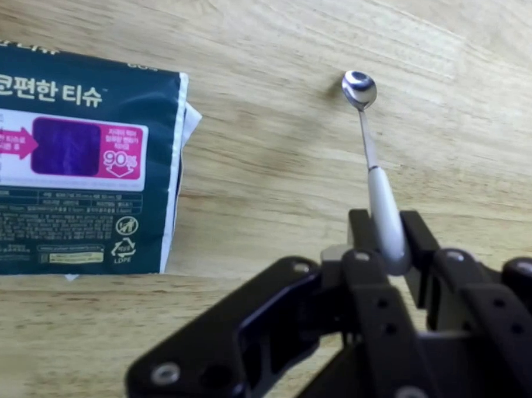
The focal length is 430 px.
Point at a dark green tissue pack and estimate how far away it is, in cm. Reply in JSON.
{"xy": [64, 125], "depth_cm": 19.8}
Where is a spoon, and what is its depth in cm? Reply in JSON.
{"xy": [357, 84], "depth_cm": 28.1}
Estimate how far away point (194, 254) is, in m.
0.274
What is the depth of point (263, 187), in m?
0.282
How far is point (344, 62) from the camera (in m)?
0.282
